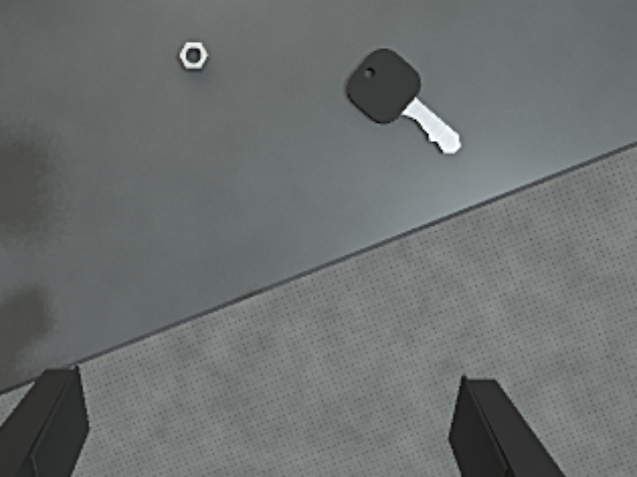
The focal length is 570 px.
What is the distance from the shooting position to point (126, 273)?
8.98 inches

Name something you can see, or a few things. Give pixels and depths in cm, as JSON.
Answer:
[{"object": "key", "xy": [397, 96], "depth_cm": 23.1}, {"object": "nut", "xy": [191, 49], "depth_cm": 22.7}]

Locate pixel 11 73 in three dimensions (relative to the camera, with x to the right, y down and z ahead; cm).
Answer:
(-12.5, -6.7, 22.6)

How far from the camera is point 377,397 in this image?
961 millimetres

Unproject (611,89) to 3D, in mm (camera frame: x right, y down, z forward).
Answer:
(113, -57, 239)

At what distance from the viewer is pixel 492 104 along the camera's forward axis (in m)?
0.237

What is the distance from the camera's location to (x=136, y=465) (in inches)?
36.91

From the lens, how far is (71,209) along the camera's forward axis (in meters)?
0.227

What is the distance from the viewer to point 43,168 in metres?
0.226

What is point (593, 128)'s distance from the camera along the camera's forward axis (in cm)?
23.9

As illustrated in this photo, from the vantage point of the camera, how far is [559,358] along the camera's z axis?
97.8cm
